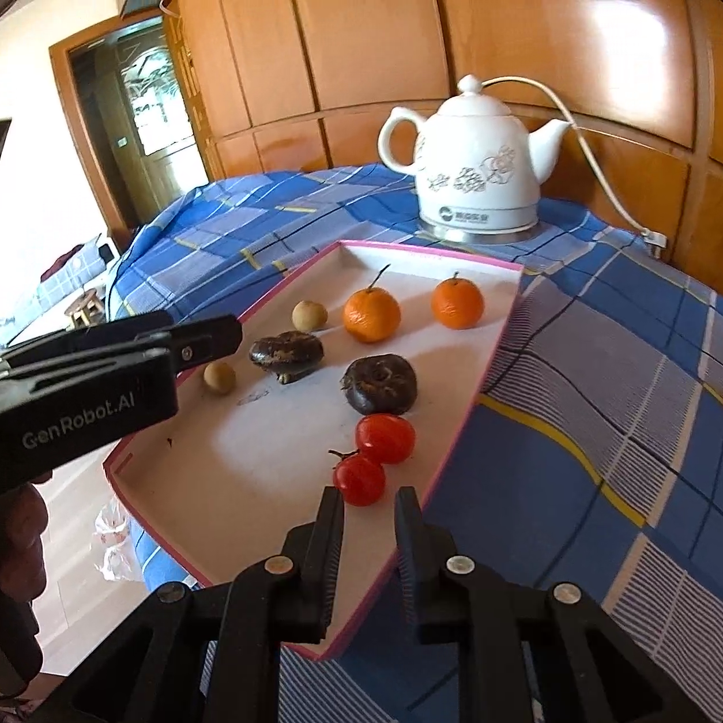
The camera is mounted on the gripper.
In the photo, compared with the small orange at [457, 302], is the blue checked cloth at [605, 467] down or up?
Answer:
Down.
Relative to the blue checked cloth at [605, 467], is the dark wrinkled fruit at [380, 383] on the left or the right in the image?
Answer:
Left.
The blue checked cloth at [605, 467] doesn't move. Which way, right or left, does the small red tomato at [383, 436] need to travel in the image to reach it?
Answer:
Right.
